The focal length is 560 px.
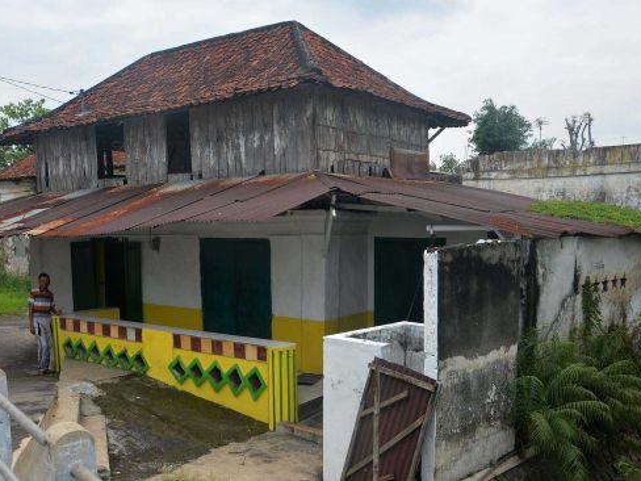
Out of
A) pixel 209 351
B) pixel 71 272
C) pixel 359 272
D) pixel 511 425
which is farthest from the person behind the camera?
pixel 71 272

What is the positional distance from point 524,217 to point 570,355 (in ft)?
5.80

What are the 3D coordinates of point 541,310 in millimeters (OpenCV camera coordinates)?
(2588, 821, 6486)

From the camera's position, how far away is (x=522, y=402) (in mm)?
5965

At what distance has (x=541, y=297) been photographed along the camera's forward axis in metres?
6.45

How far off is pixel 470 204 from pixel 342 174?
243 centimetres

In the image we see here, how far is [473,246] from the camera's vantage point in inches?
209

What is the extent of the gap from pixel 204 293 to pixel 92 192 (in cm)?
356

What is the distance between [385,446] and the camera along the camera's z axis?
494 centimetres

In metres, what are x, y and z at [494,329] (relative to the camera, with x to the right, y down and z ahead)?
(1.75, 0.89, 5.60)

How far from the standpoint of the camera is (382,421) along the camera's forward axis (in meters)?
5.04

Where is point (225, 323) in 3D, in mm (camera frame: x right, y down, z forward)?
(-1643, 1442, 9781)

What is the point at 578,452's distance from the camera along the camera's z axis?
559 cm

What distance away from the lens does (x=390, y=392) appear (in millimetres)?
5036

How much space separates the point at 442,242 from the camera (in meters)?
8.77

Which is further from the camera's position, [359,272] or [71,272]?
[71,272]

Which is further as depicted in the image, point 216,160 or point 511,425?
point 216,160

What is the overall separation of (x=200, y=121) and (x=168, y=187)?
131 cm

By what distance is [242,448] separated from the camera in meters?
6.09

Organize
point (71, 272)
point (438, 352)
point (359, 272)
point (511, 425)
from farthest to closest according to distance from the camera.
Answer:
1. point (71, 272)
2. point (359, 272)
3. point (511, 425)
4. point (438, 352)

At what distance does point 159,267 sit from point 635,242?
27.1 feet

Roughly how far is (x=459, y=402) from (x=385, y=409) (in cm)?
72

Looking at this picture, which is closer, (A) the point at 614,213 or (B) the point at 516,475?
(B) the point at 516,475
